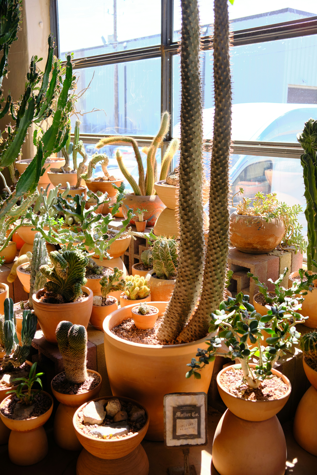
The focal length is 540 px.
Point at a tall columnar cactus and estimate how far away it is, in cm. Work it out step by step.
Position in the image: (36, 264)
Edges: (32, 308), (40, 232)
Apparent span = √((40 - 32)² + (308 - 232)²) = 76 px
Real span ≈ 26.8 cm
Depth = focal length × real span / apparent span = 540 × 26.8 / 76 = 190.4 cm
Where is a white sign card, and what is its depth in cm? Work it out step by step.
Position in the image: (185, 419)
Edges: (185, 446), (186, 392)
Apparent span = √((186 - 185)² + (446 - 392)²) = 54 px
Real span ≈ 13.9 cm
Depth = focal length × real span / apparent span = 540 × 13.9 / 54 = 139.0 cm
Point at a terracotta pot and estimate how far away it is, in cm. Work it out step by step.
Position in the image: (150, 369)
Edges: (105, 319), (172, 392)
Apparent span = √((172 - 105)² + (392 - 319)²) = 99 px
Real span ≈ 27.6 cm
Depth = focal length × real span / apparent span = 540 × 27.6 / 99 = 150.5 cm
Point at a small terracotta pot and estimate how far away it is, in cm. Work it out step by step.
Position in the image: (68, 414)
Edges: (60, 446), (87, 369)
Apparent span = √((87 - 60)² + (446 - 369)²) = 82 px
Real span ≈ 24.3 cm
Depth = focal length × real span / apparent span = 540 × 24.3 / 82 = 160.0 cm
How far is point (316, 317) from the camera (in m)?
1.822
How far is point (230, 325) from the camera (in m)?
1.357
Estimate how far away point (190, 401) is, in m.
1.393
